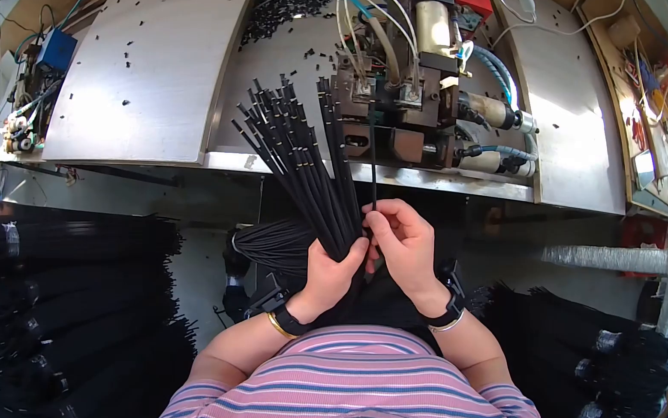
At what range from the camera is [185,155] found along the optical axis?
12.43 inches

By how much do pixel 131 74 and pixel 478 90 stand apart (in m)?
0.682

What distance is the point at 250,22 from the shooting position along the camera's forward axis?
43.9 centimetres

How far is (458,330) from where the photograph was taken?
30.7cm

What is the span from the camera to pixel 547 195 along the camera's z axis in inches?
12.65

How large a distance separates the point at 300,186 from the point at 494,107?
252 millimetres

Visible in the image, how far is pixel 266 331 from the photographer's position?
35.0 centimetres

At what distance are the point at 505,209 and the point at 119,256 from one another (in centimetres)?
127.1

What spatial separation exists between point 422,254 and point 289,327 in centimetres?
20.1

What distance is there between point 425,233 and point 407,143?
4.01 inches

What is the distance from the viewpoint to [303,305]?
0.326m

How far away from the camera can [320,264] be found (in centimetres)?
31.4

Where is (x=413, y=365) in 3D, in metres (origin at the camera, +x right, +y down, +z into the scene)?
(0.084, 0.166, 0.233)

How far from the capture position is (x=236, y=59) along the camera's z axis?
445 millimetres

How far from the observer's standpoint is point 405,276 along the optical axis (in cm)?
28.9

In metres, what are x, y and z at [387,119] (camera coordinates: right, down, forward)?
(0.076, -0.125, 0.349)

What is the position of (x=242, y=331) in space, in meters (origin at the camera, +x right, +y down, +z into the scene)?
(-0.134, 0.184, 0.344)

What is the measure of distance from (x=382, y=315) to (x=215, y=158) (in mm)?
392
